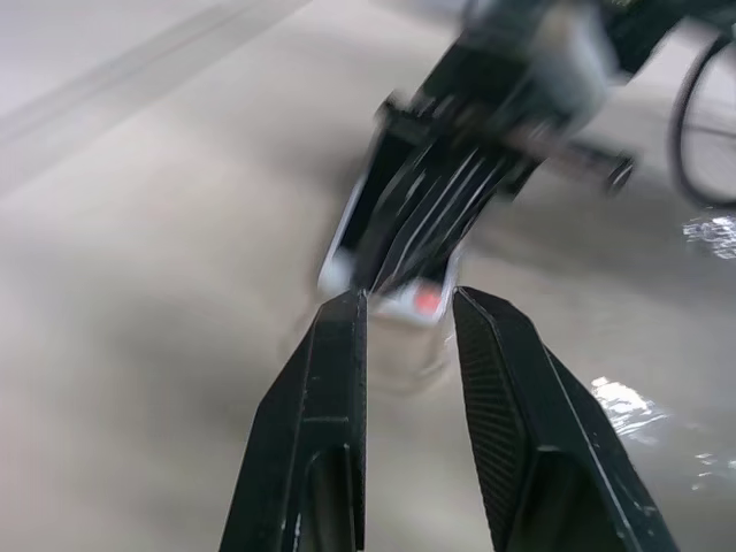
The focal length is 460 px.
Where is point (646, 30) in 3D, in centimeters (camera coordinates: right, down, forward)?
(9.7, -8.7, 15.6)

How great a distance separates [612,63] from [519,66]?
0.038 metres

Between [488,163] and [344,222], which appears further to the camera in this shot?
[344,222]

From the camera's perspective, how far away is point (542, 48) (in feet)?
0.477

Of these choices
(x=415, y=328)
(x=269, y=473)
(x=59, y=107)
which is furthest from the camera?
(x=59, y=107)

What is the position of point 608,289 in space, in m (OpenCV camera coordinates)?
(0.113, 0.005, 0.212)

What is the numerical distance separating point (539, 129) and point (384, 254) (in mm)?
69

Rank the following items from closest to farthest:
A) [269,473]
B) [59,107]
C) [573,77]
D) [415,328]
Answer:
1. [269,473]
2. [573,77]
3. [415,328]
4. [59,107]

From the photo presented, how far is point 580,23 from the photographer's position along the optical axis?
5.55 inches

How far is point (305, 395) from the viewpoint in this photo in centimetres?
6.6

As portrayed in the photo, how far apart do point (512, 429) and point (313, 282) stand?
0.149 meters

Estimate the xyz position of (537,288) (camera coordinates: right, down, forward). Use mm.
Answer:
(78, 4, 211)

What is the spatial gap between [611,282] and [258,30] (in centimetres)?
29.5

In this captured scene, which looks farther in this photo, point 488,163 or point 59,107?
point 59,107

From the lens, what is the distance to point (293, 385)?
68 millimetres

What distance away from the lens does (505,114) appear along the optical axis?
6.01 inches

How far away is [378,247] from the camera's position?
167 millimetres

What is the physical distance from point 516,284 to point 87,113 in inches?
9.99

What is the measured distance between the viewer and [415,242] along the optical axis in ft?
0.539

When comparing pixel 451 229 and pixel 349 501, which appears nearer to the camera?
pixel 349 501

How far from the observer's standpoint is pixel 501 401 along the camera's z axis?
6.6 centimetres

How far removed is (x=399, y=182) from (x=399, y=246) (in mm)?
25

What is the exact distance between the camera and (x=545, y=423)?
60mm
